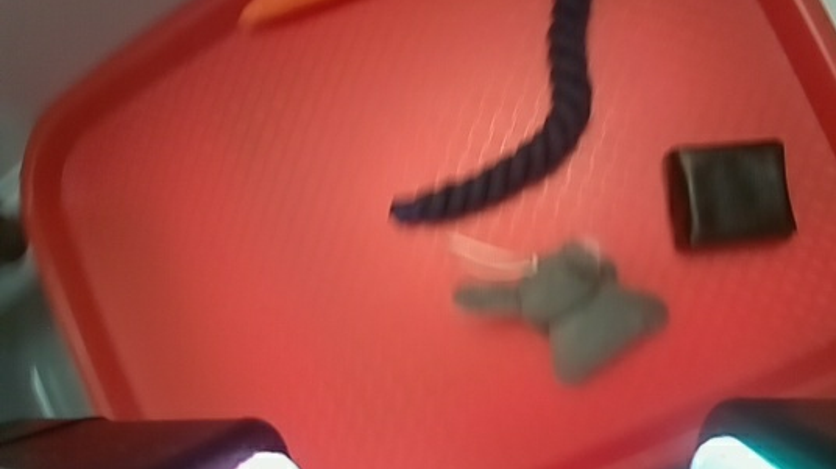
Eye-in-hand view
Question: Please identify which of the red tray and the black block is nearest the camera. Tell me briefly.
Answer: The black block, I think.

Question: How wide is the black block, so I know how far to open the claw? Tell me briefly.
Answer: I'd put it at 5.0cm.

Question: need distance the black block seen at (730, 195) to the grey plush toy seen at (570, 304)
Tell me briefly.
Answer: ~8.4cm

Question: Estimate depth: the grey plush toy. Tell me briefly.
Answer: About 21.7cm from the camera.

